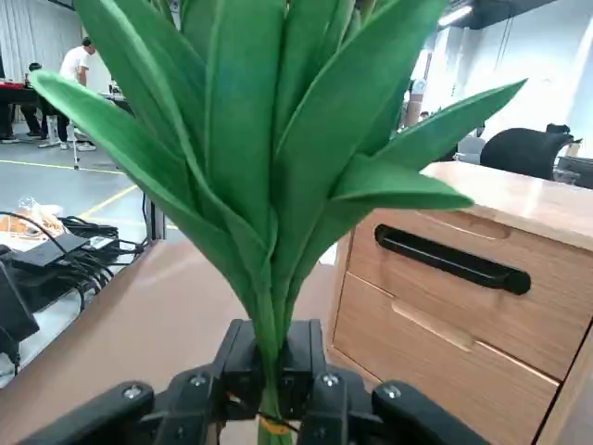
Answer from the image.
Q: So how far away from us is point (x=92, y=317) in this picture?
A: Around 0.648 m.
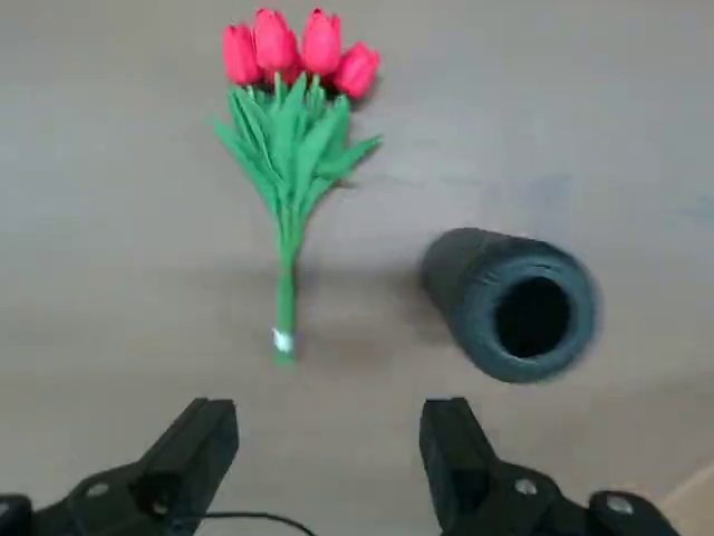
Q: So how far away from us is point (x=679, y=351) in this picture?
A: Around 0.468 m.
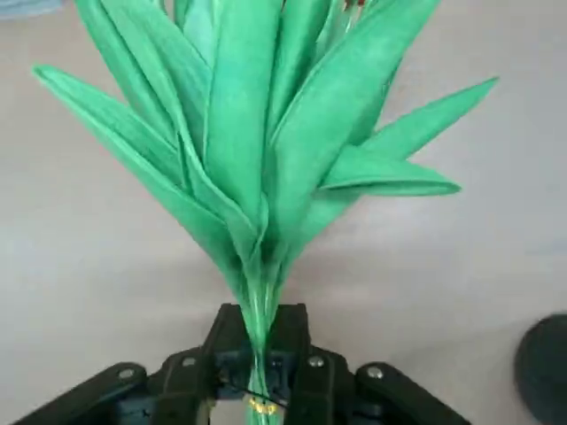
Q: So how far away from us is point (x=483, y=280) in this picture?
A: Around 0.254 m.
